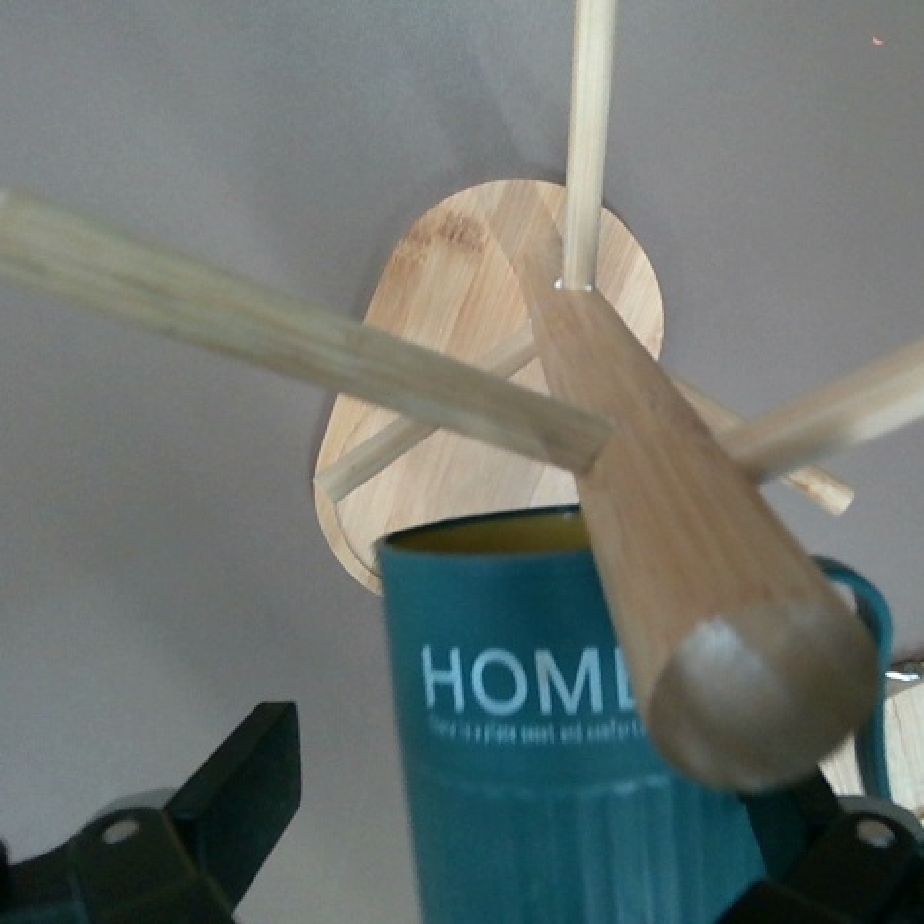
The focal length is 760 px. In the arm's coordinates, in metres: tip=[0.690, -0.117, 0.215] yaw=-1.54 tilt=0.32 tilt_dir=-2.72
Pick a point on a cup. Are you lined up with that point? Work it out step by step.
Cup: at (523, 766)
Spot straight below the gripper: (522, 749)
Error right in the image ≈ -0.001 m
Error up in the image ≈ 0.025 m (as if seen from straight overhead; perspective puts the point's pixel below the landing spot)
Image right, in the arm's axes = (cos(yaw), sin(yaw)) = (cos(-1.54), sin(-1.54)) = (0.031, -1.000)
Image up, in the arm's axes = (-sin(yaw), cos(yaw)) = (1.000, 0.031)
Move = error right * image right + error up * image up = -0.001 * (0.031, -1.000) + 0.025 * (1.000, 0.031) = (0.025, 0.002) m
Goal = tip + move = (0.690, -0.117) + (0.025, 0.002) = (0.715, -0.115) m
Length of the move = sqrt(0.025^2 + 0.002^2) = 0.025 m
Lined up (within 0.02 m)? 0.025 >= 0.02, so no
